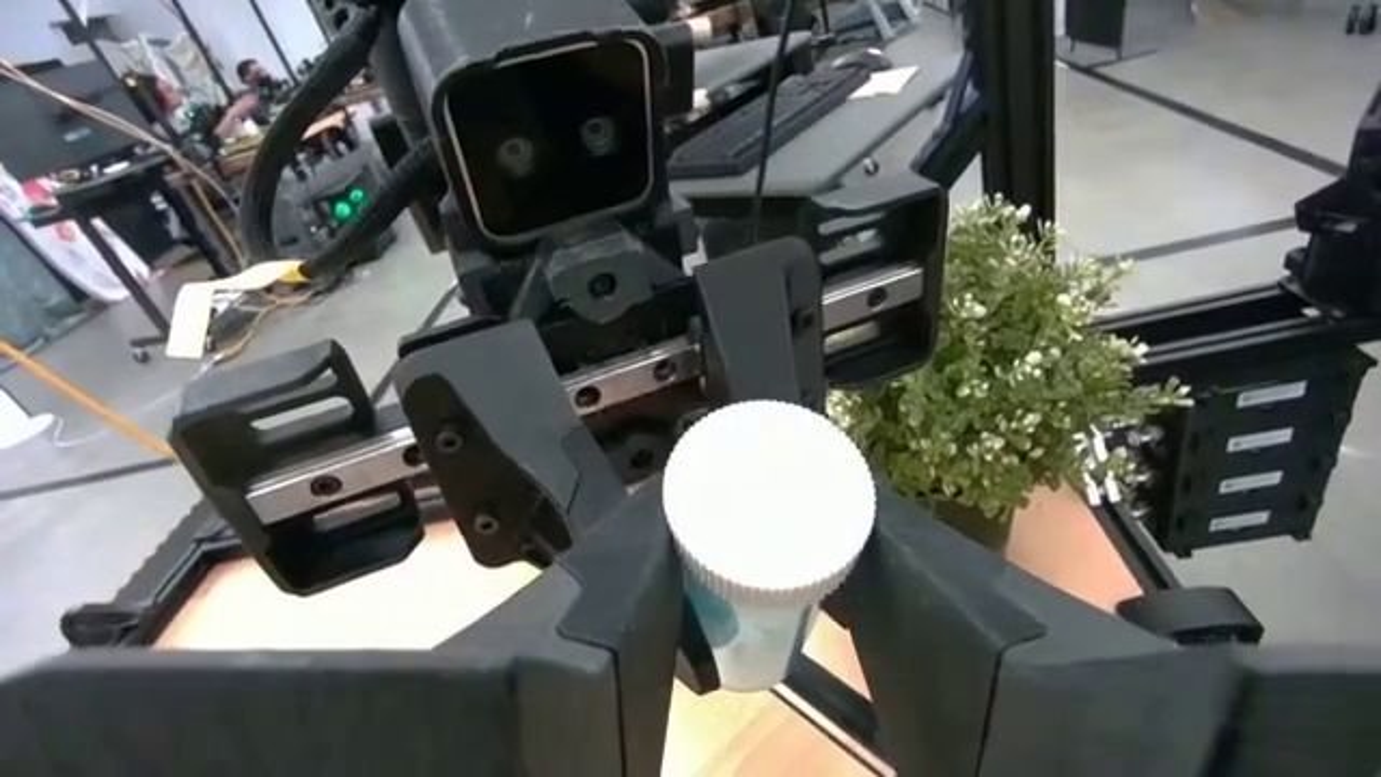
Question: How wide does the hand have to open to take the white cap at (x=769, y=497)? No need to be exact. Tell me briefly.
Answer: 3cm wide.

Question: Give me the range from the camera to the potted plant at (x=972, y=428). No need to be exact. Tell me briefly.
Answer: The depth is 31cm.

